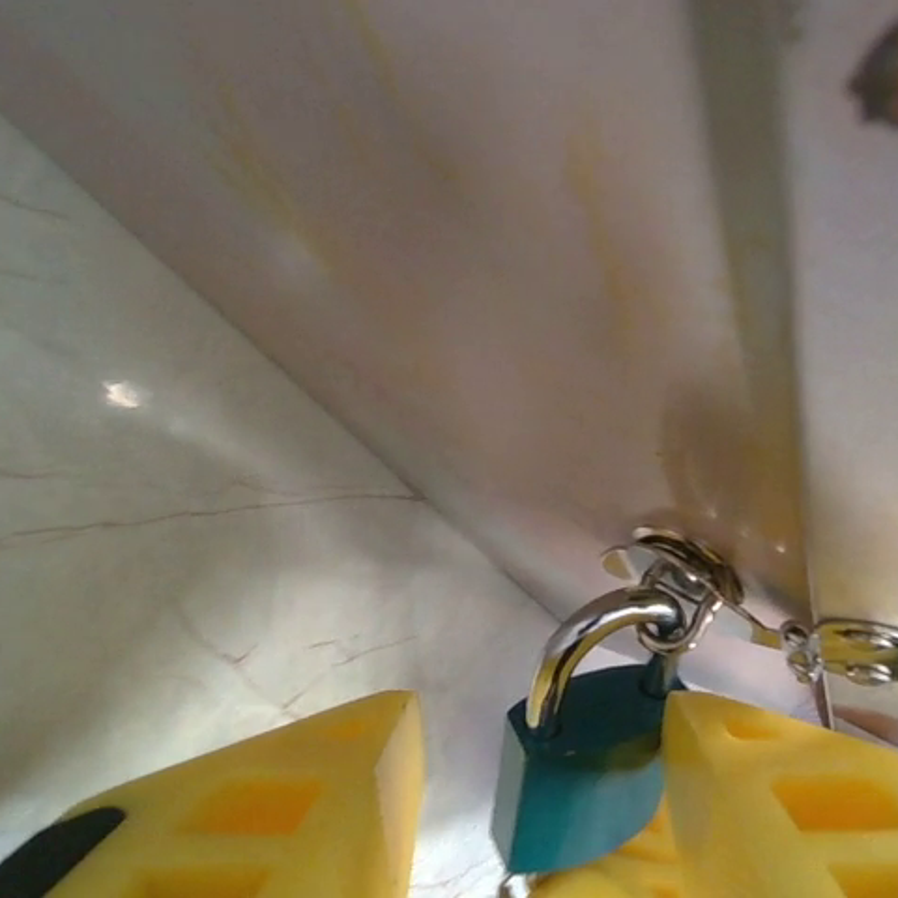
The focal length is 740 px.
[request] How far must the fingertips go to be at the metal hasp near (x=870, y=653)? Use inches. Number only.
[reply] 1.9
